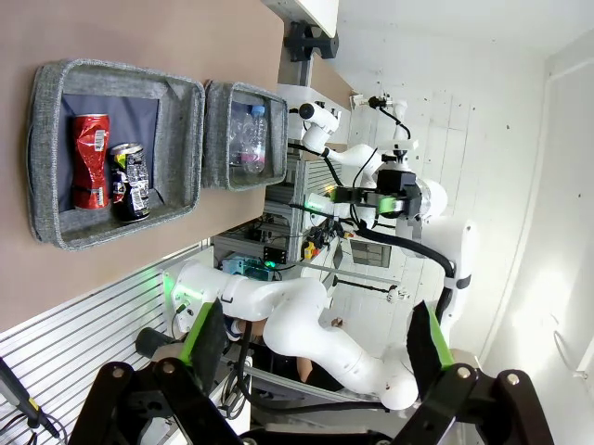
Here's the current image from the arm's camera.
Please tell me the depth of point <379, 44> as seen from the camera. 3157 mm
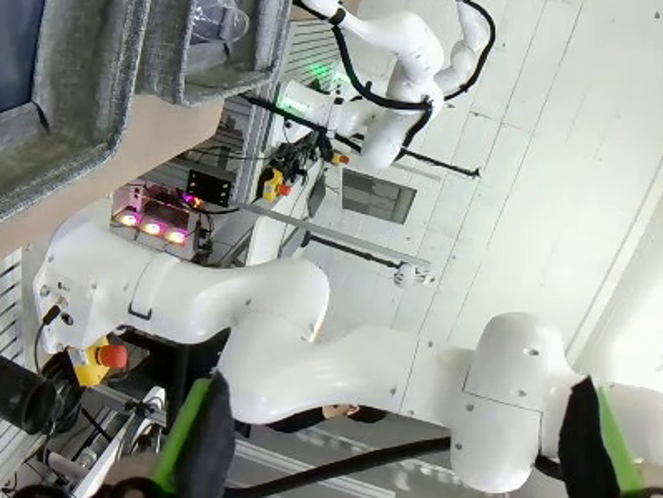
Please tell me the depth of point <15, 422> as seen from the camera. 692 mm
